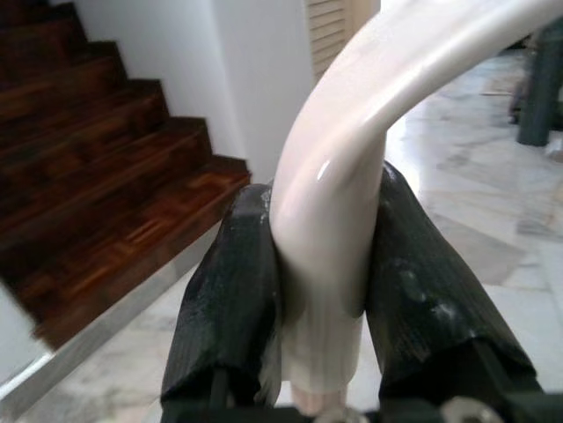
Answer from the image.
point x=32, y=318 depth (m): 0.910
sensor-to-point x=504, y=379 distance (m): 0.064
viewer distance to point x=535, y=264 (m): 1.026
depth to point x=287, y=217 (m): 0.062
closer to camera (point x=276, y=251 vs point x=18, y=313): point x=276, y=251
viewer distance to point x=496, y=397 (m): 0.062
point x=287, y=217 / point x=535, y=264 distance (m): 1.218
